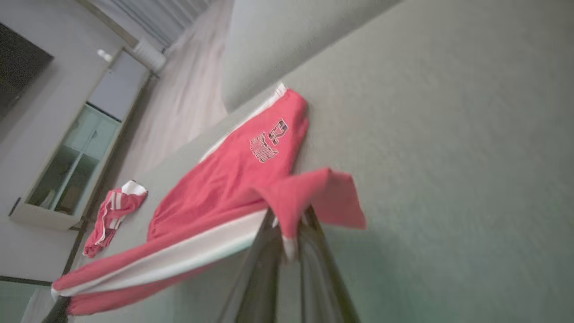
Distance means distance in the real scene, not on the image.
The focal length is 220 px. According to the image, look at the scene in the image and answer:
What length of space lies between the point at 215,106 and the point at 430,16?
1.382 meters

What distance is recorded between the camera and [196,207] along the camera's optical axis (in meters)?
0.308

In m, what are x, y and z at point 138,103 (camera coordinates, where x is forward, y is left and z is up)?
(2.879, 1.971, 1.001)

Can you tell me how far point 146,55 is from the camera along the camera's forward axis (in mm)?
2796

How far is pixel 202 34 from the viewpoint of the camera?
249.6 centimetres

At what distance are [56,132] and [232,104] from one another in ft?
7.843

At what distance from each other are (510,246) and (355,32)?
33.5 centimetres

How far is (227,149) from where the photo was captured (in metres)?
0.355

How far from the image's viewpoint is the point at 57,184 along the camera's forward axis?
1.712 m

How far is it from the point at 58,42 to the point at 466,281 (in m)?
3.553

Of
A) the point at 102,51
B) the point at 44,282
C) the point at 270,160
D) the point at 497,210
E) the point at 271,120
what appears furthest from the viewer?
the point at 102,51

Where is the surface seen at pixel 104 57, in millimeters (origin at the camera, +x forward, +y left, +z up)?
(2470, 2123, 1414)

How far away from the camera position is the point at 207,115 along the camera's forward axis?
146.5cm

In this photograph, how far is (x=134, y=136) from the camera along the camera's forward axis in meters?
2.297

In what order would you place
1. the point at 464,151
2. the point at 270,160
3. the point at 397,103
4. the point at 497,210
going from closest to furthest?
1. the point at 497,210
2. the point at 464,151
3. the point at 397,103
4. the point at 270,160

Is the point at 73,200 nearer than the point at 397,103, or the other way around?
the point at 397,103

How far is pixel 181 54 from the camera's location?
264.3 centimetres

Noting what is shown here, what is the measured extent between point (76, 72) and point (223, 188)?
10.197 feet

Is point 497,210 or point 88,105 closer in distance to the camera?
point 497,210

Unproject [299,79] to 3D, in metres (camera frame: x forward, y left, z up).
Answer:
(0.354, -0.020, 0.161)

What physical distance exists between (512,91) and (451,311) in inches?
7.19

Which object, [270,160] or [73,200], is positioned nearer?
[270,160]

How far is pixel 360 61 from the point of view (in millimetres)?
290
